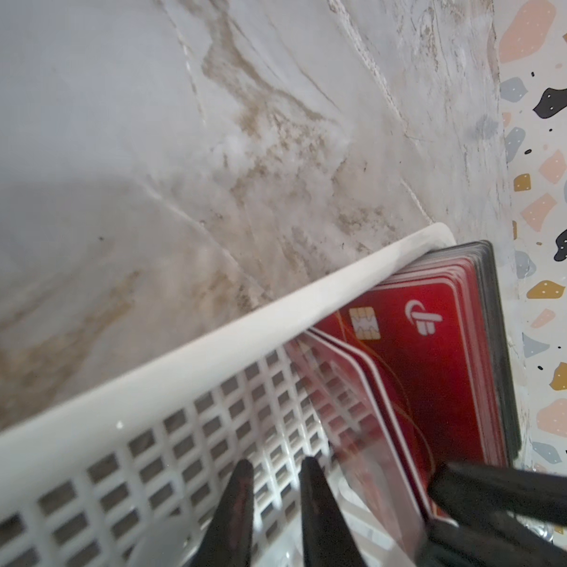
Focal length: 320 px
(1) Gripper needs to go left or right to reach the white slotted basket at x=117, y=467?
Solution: left
